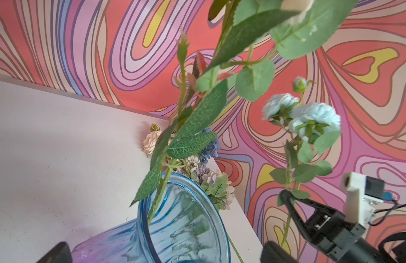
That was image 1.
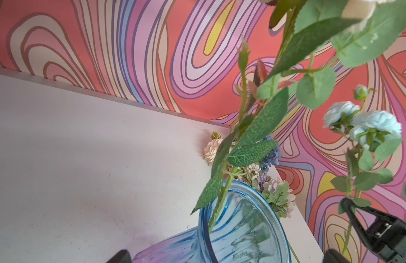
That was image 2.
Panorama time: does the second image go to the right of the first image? no
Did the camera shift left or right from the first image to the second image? left
